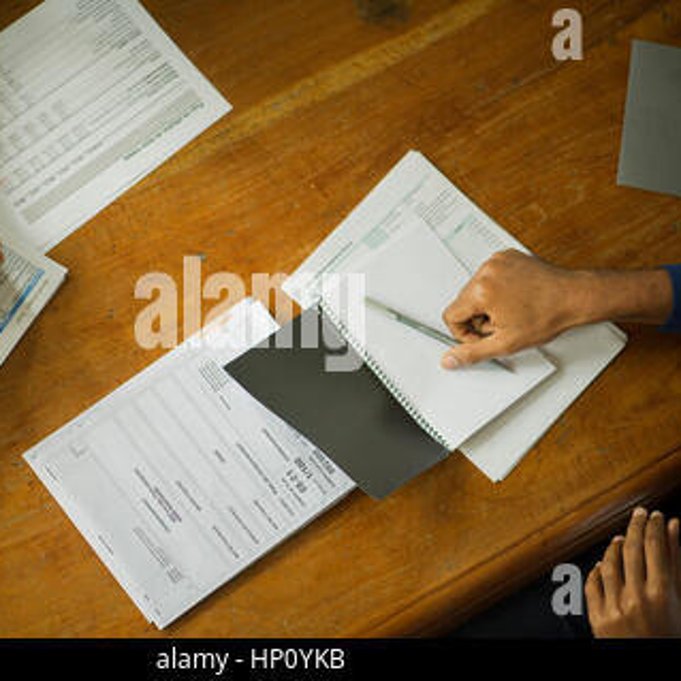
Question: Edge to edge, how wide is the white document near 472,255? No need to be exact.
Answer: 222 millimetres

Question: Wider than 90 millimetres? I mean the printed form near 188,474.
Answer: yes

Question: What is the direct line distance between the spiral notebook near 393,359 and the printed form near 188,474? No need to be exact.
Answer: 230 millimetres

